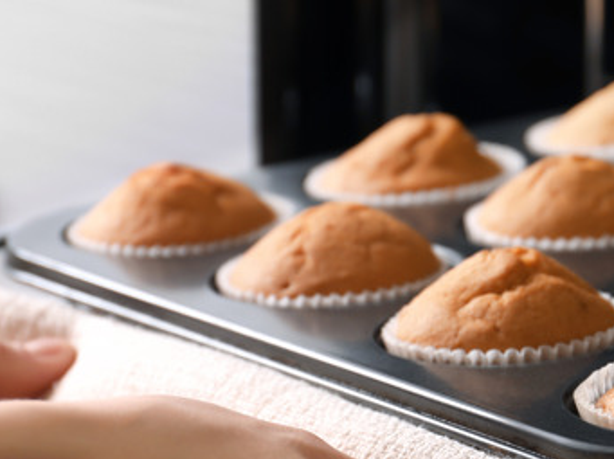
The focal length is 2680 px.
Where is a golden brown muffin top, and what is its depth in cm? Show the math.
Pixel: (505, 305)
Opposite edges: (398, 312), (605, 299)
Apparent size = sqrt((605 - 398)^2 + (312 - 299)^2) = 207 px
Physical size: about 5.9 cm
Depth = focal length * physical size / apparent size = 2680 * 5.9 / 207 = 76.4 cm
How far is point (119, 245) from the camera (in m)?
0.858
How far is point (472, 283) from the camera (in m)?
0.768
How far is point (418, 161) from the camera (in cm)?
93.7
